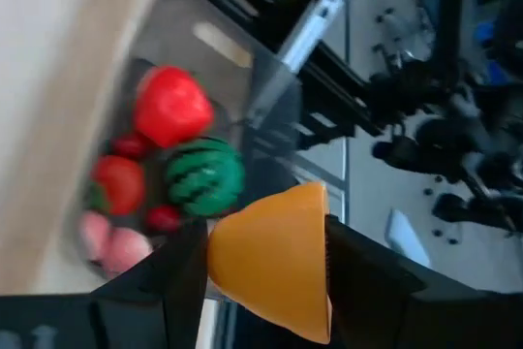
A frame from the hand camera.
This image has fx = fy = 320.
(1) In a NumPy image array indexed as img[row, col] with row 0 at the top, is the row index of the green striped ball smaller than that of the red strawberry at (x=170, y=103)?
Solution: no
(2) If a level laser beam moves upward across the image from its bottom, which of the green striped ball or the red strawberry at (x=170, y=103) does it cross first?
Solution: the green striped ball
